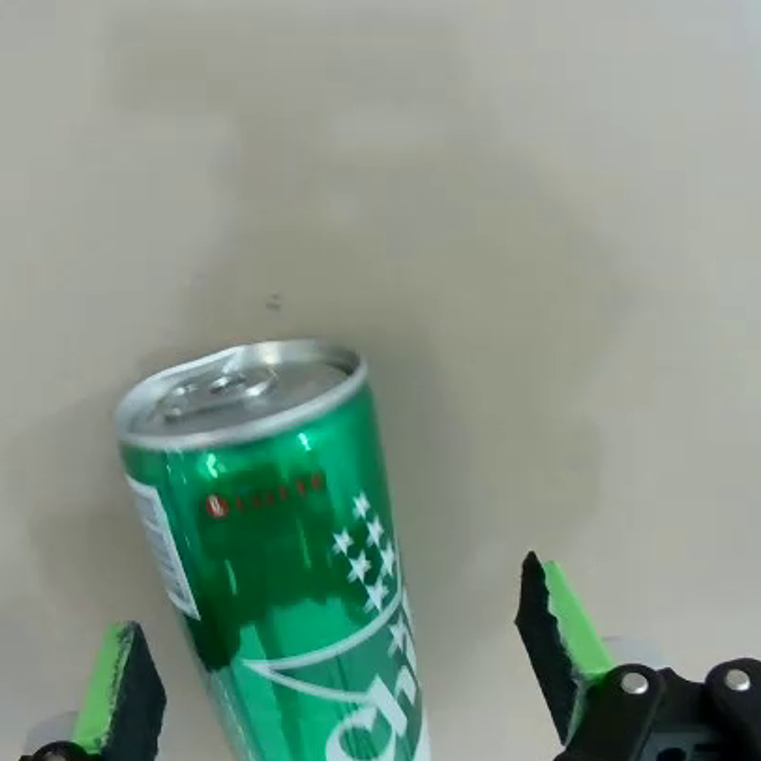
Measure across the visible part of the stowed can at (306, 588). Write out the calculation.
Real span ≈ 4.5 cm
Endpoints: (180, 611), (399, 572)
Apparent span = sqrt((399 - 180)^2 + (611 - 572)^2) = 222 px
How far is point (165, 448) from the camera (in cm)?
11.5
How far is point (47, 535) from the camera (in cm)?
17.1
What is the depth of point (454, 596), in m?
0.19
